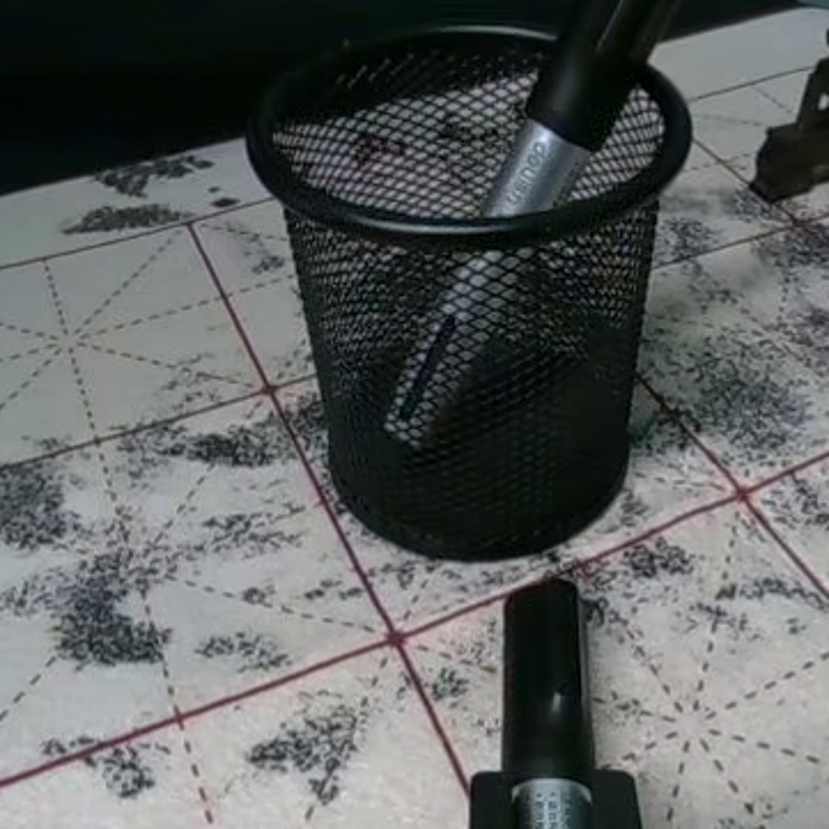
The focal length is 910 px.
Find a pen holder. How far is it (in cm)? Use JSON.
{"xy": [476, 338], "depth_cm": 17.6}
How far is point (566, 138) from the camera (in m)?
0.193
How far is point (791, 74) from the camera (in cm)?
40.0
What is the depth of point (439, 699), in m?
0.202
